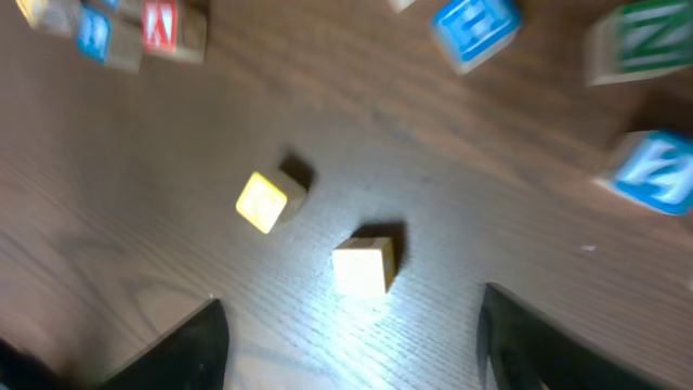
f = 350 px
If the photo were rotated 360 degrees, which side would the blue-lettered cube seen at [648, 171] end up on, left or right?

right

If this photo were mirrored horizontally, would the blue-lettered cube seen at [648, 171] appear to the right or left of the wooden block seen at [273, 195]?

left

